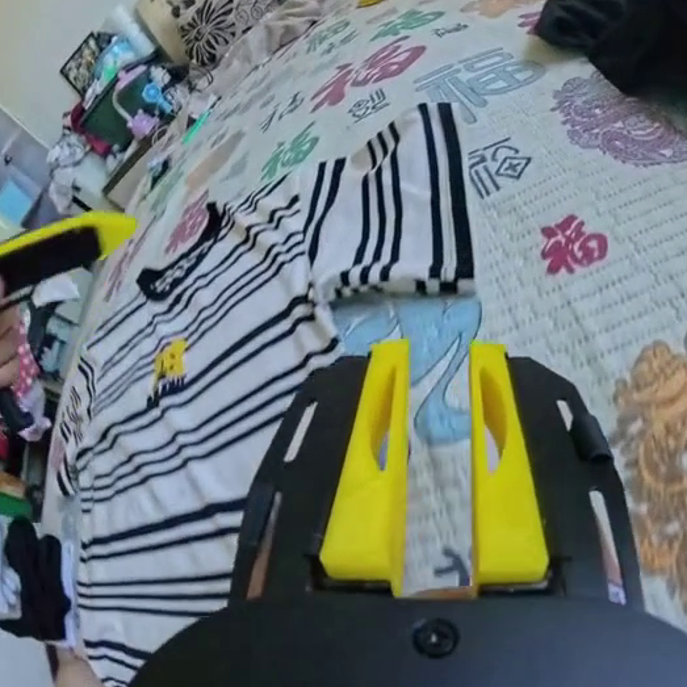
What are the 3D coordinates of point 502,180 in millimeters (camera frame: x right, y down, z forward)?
(129, -141, 277)

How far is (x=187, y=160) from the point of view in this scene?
0.95 meters

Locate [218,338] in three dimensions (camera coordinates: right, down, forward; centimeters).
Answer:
(-14.0, -0.6, 40.9)

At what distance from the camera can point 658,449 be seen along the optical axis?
0.14m

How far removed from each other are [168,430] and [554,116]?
20.56 inches

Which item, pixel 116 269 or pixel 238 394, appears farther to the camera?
pixel 116 269

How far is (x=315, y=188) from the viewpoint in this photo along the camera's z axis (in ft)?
1.39

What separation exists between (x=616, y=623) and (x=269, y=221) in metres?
0.48

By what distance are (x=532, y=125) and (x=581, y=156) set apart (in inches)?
2.81

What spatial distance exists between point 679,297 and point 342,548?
0.780 ft

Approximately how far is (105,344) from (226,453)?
0.51 meters

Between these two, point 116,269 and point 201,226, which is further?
point 116,269

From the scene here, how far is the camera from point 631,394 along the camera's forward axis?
16.2 cm

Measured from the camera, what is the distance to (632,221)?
0.20 m

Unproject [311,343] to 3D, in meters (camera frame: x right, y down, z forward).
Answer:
(-0.027, 0.000, 0.314)

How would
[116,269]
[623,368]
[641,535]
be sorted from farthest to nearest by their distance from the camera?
[116,269] → [623,368] → [641,535]

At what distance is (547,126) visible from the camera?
0.28 m

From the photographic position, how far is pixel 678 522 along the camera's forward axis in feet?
0.40

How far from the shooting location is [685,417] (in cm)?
13.9

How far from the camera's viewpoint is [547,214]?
240 mm

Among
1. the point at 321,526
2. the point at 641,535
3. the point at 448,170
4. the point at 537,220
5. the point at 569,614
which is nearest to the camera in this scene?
the point at 569,614

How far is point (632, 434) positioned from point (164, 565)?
17.13 inches

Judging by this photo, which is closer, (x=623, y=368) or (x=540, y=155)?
(x=623, y=368)
